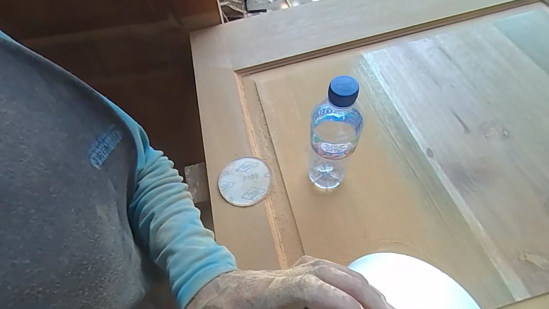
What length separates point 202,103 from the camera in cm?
57.4

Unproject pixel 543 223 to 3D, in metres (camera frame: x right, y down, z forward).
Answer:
(0.420, 0.109, 0.404)

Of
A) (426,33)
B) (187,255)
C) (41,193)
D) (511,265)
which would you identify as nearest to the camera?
(41,193)

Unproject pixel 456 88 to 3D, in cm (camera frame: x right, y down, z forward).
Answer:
(38.9, -14.2, 55.3)

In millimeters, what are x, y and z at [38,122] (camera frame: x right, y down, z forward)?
(-161, -22, 177)

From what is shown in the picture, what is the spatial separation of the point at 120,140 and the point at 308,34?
0.556m

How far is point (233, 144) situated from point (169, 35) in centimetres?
44.3

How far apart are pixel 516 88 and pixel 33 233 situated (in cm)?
77.9

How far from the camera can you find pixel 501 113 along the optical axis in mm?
510

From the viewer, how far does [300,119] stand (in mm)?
537

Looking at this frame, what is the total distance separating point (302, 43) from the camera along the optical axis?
643 millimetres

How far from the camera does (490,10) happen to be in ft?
2.230

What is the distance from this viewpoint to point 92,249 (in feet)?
0.636

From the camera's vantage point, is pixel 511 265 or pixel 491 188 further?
pixel 491 188

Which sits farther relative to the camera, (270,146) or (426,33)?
(426,33)

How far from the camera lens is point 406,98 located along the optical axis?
54.5 cm

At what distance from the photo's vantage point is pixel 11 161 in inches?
6.04

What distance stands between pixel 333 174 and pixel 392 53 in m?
0.355

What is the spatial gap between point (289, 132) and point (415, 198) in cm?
25.5

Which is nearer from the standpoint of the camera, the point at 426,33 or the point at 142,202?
the point at 142,202

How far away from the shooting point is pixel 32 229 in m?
0.153

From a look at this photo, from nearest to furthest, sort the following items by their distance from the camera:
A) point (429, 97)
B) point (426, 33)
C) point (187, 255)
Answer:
point (187, 255)
point (429, 97)
point (426, 33)

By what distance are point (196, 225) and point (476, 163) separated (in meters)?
0.482
